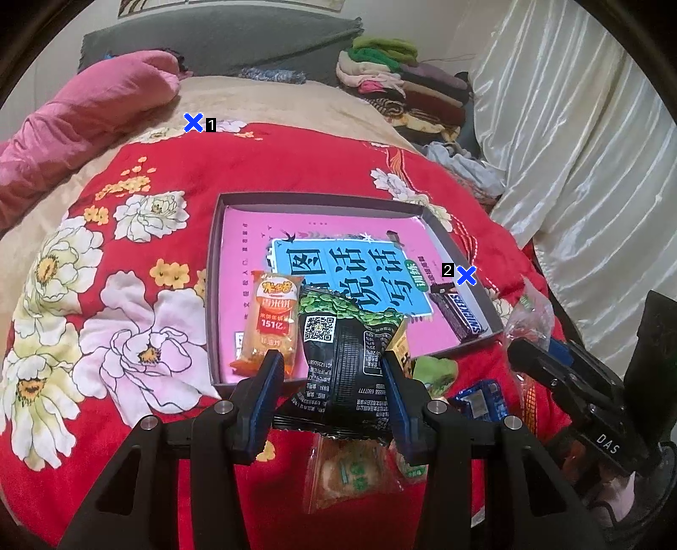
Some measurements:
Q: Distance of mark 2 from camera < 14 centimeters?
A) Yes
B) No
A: B)
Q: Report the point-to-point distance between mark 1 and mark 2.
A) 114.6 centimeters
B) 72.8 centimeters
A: B)
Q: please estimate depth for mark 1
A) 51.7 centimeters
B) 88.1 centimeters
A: A)
